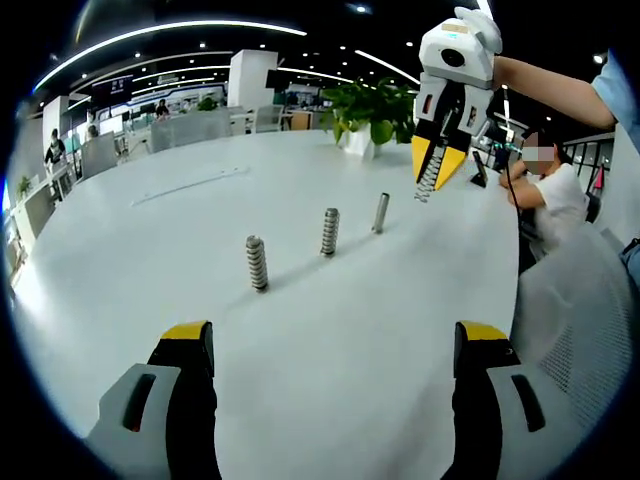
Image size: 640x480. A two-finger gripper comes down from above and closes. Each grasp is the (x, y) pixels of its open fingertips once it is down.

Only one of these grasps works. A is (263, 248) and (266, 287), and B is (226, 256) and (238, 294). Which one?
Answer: A

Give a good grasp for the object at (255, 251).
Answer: [[239, 266], [277, 267]]

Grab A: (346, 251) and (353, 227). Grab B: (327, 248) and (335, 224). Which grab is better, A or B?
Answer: B

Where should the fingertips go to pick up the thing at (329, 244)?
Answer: [[310, 237], [348, 232]]

